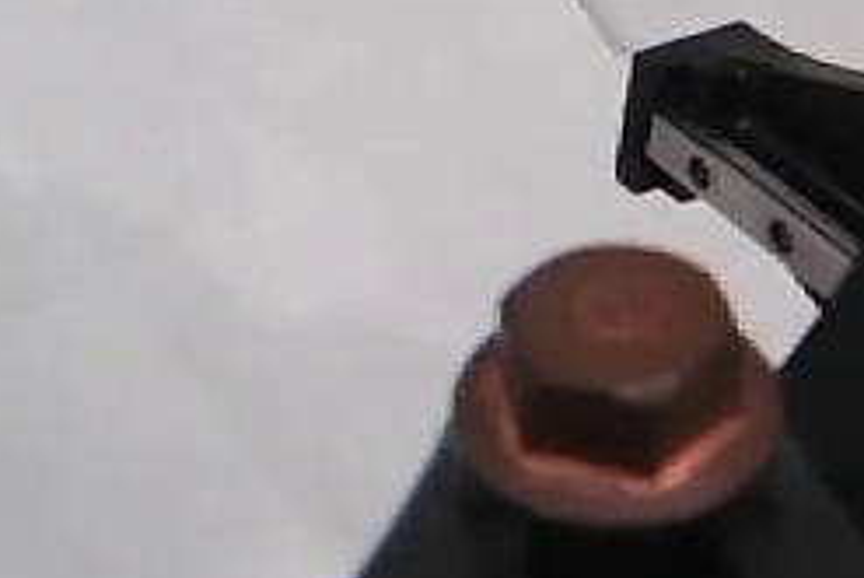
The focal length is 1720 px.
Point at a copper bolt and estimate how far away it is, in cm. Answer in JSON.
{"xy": [624, 408], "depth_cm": 9.4}
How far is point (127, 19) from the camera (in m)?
0.591
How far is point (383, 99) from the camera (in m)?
0.649
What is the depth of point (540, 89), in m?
0.720
